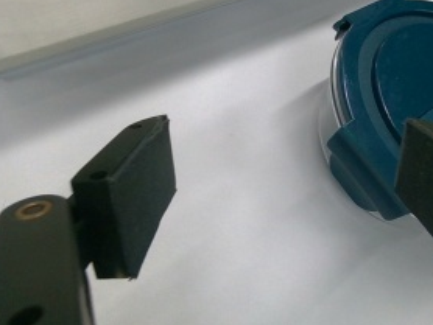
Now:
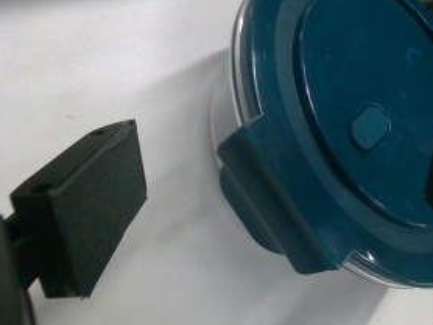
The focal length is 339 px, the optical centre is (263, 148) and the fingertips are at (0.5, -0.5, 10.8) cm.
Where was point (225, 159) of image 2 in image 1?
[332, 149]
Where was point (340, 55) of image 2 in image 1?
[409, 75]
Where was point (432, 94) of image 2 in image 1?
out of view
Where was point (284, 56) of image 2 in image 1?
[365, 81]
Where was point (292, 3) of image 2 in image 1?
[369, 45]
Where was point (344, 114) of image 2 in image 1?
[411, 115]
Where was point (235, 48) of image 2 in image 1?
[333, 77]
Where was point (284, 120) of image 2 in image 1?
[368, 121]
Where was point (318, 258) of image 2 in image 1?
[398, 207]
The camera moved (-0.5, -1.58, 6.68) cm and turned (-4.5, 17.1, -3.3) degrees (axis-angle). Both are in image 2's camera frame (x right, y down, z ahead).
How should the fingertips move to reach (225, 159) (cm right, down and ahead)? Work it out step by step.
In image 1: (332, 149)
Lens distortion: small
Without the rotation = (332, 149) rotated by (4.5, -17.1, 3.3) degrees = (230, 123)
Shift in y = 123 − 159 = -36 px
Pixels from centre = 123 − 148 = -25 px
Depth = (focal length × move down − pixels from centre × move ahead) ÷ shift = (339 × (-1.58) − (-25) × 6.68) ÷ (-36) = (-535.62 − (-167)) ÷ (-36) = -368.62 ÷ (-36) = 10.2 cm
Right of the camera = (x − centre x) × depth ÷ focal length = (225 − 263) × 10.2 ÷ 339 = -1.1 cm
Down from the camera = (y − centre y) × depth ÷ focal length = (159 − 148) × 10.2 ÷ 339 = 0.3 cm
Offset = (right, down, depth) − fingertips = (-1.1, 0.3, 10.2) − (0.5, -0.5, 10.8) = (-1.6, 0.8, -0.6) cm
Between the fingers? yes
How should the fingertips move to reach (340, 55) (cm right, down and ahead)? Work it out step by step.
In image 1: (409, 75)
Lens distortion: small
Without the rotation = (409, 75) rotated by (4.5, -17.1, 3.3) degrees = (306, 59)
Shift in x = 306 − 340 = -34 px
Pixels from centre = 306 − 263 = 43 px
Depth = (focal length × move right − pixels from centre × move ahead) ÷ shift = (339 × (-0.5) − 43 × 6.68) ÷ (-34) = (-169.5 − 287.24) ÷ (-34) = -456.74 ÷ (-34) = 13.4 cm
Right of the camera = (x − centre x) × depth ÷ focal length = (340 − 263) × 13.4 ÷ 339 = 3.0 cm
Down from the camera = (y − centre y) × depth ÷ focal length = (55 − 148) × 13.4 ÷ 339 = -3.7 cm
Offset = (right, down, depth) − fingertips = (3.0, -3.7, 13.4) − (0.5, -0.5, 10.8) = (2.5, -3.2, 2.6) cm
Between the fingers? no
